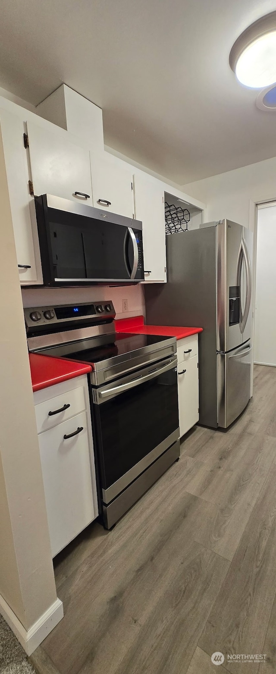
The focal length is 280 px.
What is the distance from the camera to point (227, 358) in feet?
7.32

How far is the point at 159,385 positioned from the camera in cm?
168

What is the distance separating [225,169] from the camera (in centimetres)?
295

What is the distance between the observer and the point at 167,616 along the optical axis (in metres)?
1.06

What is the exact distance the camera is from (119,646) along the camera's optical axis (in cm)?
98

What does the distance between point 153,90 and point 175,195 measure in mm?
848

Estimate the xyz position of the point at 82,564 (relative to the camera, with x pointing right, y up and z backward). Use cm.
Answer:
(-26, -106, -128)

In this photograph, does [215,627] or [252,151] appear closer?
[215,627]

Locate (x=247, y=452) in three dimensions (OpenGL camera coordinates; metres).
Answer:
(0.82, -0.87, -2.08)

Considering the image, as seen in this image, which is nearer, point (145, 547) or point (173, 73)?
point (145, 547)

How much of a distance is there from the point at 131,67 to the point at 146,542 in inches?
99.7

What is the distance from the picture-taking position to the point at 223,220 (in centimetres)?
202

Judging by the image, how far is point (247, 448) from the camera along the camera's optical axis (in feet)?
6.97

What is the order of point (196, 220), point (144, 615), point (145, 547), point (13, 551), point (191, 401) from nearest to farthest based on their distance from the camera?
point (13, 551), point (144, 615), point (145, 547), point (191, 401), point (196, 220)

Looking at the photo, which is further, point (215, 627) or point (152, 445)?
point (152, 445)

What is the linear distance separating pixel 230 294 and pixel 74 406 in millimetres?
1538

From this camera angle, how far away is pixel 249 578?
118cm

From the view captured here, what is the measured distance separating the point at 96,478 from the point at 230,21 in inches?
90.2

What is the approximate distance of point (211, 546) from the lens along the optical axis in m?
1.34

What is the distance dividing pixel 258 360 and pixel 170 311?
2.44 metres

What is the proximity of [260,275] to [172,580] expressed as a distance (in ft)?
12.5

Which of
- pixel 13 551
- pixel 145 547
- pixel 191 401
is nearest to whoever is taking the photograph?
pixel 13 551

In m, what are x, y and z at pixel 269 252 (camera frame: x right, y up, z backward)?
(1.85, 1.20, -3.91)
